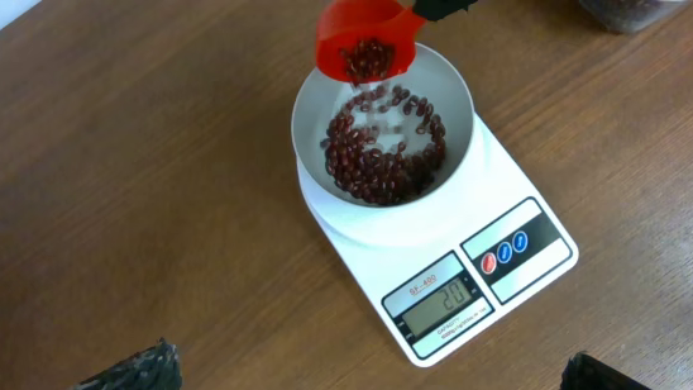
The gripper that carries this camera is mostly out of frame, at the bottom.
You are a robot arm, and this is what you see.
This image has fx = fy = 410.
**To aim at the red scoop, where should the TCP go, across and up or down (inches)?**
Left: 0.6 in, then up: 2.9 in.

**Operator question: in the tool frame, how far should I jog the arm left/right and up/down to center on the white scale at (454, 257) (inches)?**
Right: 2.3 in, then down: 3.3 in.

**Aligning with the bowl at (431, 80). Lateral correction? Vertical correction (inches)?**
Right: 1.5 in, then up: 1.5 in.

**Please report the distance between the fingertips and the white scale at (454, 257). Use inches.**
About 8.8 in.

